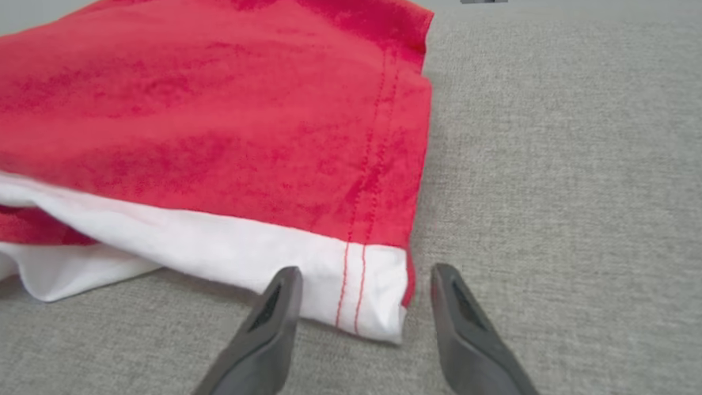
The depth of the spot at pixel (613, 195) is 125 millimeters.
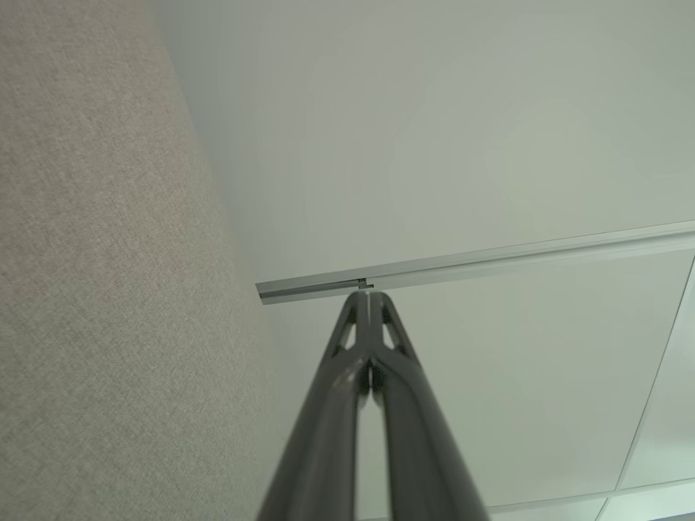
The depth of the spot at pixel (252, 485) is 325 millimeters.
